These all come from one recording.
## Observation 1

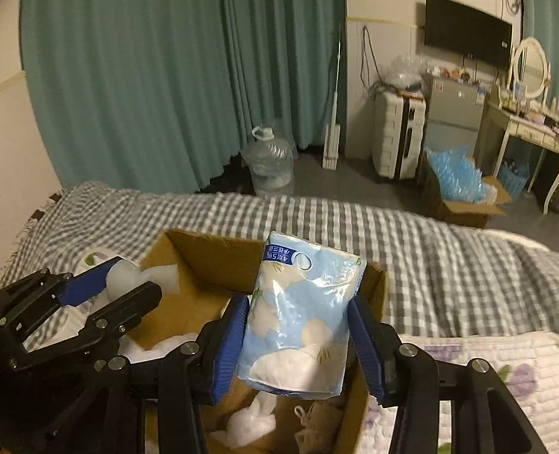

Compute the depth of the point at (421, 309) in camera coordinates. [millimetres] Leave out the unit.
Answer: 256
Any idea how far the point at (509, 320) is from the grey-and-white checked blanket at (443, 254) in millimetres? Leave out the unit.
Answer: 142
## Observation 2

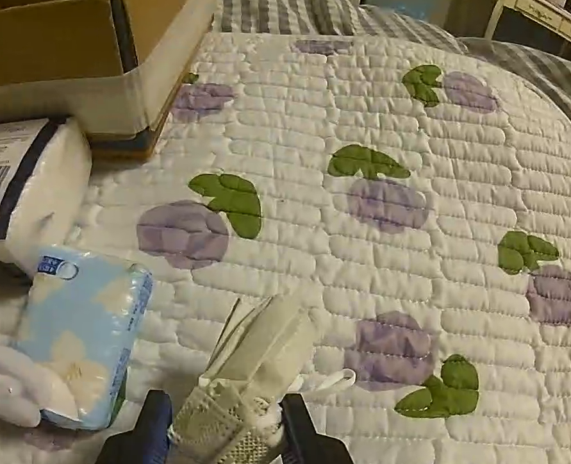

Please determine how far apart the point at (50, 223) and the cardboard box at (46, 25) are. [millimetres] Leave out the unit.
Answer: 92
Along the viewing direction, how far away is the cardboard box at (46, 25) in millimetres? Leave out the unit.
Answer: 130
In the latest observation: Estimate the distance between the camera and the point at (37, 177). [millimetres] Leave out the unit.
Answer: 148
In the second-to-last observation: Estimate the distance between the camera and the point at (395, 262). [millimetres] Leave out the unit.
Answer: 310
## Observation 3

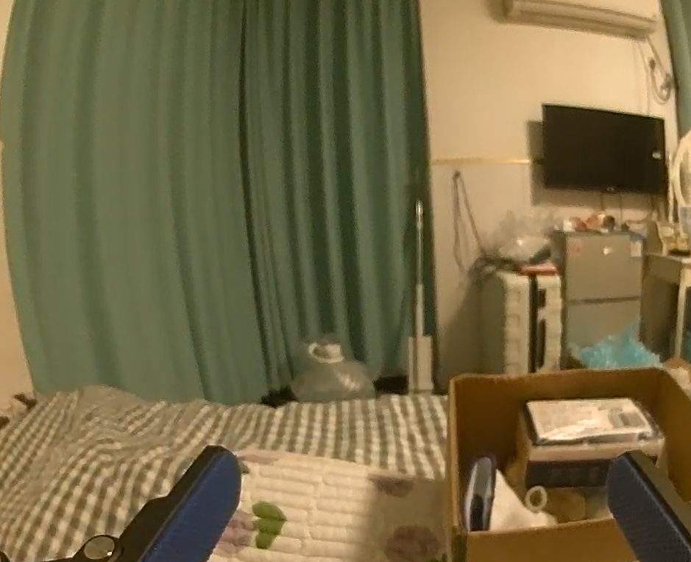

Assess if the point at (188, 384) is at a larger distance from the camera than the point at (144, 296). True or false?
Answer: True.
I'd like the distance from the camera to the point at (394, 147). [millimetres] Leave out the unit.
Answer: 2141
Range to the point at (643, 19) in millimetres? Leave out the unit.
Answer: 1718
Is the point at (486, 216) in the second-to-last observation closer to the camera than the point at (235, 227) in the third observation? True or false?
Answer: True.
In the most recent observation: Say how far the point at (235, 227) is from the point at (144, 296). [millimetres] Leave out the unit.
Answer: 850
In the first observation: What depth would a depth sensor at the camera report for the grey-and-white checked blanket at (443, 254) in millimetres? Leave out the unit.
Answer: 313
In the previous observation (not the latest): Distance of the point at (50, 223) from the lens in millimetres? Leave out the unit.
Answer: 159
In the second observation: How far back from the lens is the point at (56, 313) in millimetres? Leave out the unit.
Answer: 137
